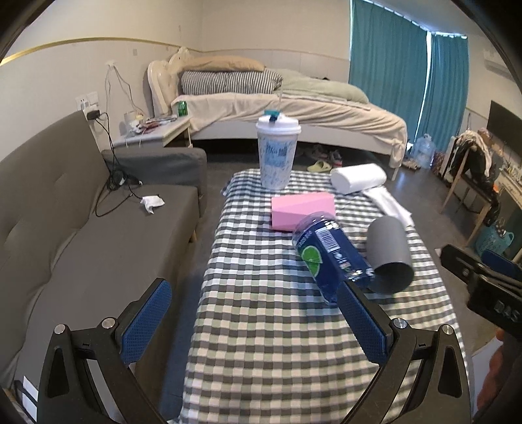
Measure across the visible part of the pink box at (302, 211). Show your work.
True span ≈ 9.6 cm
Endpoints: (271, 215), (334, 208)
Apparent span = √((334 - 271)² + (215 - 208)²) = 63 px
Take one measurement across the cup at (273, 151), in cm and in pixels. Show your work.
True span ≈ 7.0 cm
Endpoints: (259, 153), (295, 150)
Apparent span = √((295 - 259)² + (153 - 150)²) = 36 px
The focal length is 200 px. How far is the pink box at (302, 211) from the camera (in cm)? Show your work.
Distance from the camera = focal length · true span / apparent span = 200 · 9.6 / 63 = 30.5 cm
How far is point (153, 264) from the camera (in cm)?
52.0
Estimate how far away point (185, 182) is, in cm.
83.5
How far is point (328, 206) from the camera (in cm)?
28.5
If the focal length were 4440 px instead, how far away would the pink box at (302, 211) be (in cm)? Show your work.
Distance from the camera = focal length · true span / apparent span = 4440 · 9.6 / 63 = 676.6 cm
